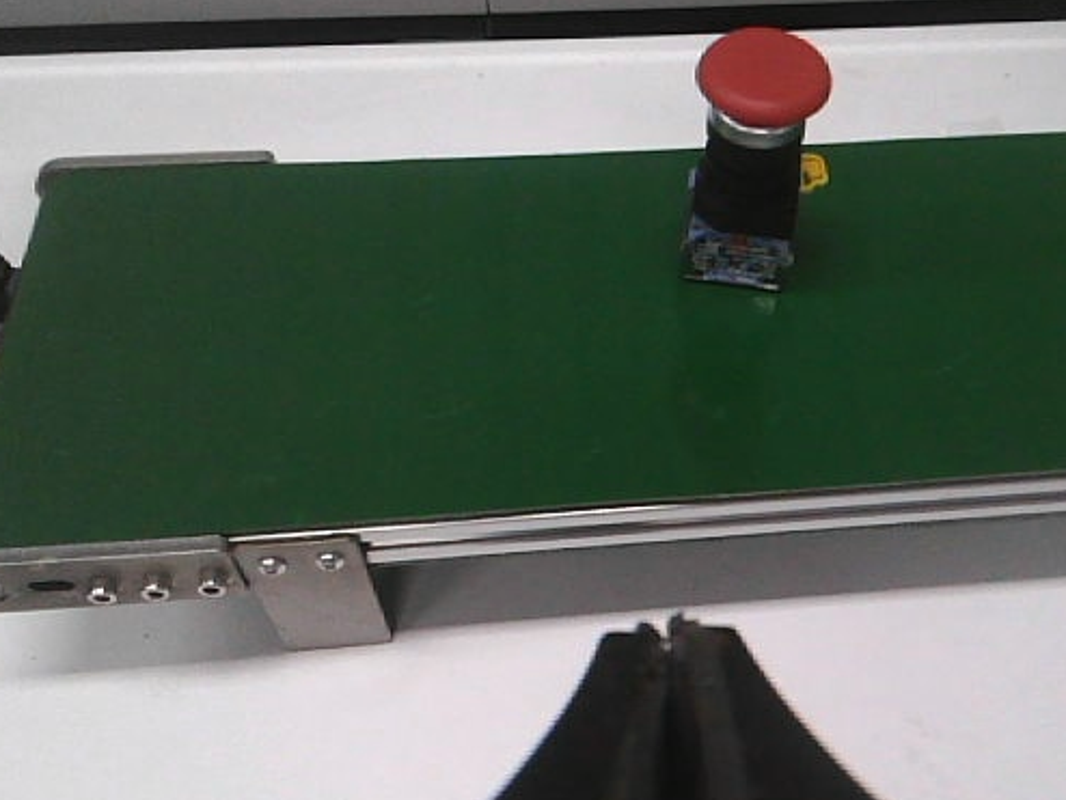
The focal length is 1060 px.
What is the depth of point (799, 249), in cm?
36.2
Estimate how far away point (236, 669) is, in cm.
34.0
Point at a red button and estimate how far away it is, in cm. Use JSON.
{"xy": [762, 74], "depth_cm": 29.7}
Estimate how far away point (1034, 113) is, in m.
0.52
